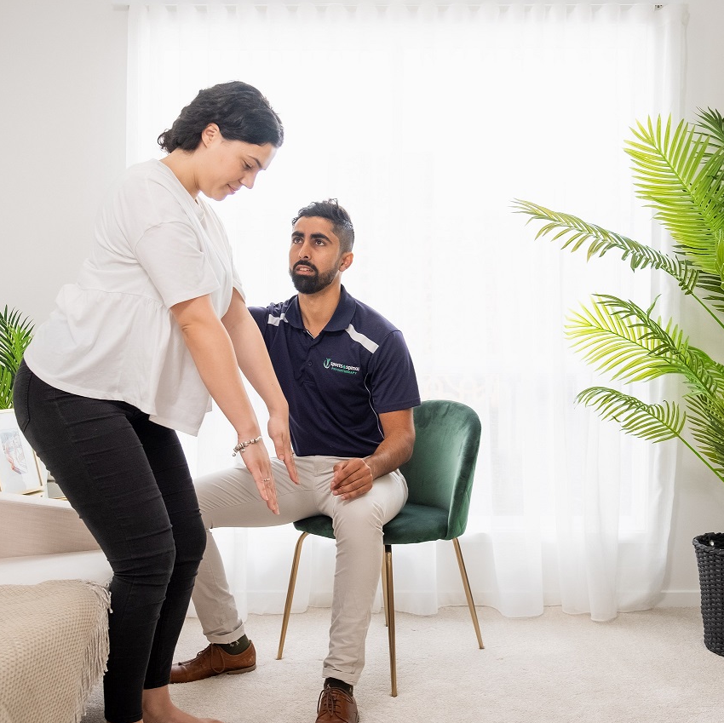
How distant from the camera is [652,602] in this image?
3.07m

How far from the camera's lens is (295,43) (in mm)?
3067

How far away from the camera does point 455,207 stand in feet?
10.1

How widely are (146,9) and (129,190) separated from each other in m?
1.79

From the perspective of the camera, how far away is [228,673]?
2.38 metres

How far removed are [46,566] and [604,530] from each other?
1982 millimetres

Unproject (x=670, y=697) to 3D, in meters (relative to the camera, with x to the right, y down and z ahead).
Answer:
(0.86, 0.93, 2.23)

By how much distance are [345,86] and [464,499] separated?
1.64 m

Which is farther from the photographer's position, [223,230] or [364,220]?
[364,220]

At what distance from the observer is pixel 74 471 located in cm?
157

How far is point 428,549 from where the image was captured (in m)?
3.00

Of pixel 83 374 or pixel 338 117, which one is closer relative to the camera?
pixel 83 374

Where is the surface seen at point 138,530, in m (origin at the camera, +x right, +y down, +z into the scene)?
(-0.44, 0.34, 1.60)

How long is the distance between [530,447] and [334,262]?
1.09 m

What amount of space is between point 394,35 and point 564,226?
3.16 ft

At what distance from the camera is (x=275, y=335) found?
2.57 metres

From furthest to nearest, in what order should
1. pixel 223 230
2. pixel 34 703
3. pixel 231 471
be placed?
pixel 231 471 → pixel 223 230 → pixel 34 703

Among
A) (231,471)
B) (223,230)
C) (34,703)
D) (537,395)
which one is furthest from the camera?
(537,395)

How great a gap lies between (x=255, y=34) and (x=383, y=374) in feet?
4.87

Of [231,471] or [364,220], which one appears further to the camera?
[364,220]

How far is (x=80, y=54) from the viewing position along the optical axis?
3139 mm

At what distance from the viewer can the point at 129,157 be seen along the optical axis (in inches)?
119

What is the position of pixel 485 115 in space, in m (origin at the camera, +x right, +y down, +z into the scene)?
(0.46, -0.93, 3.07)
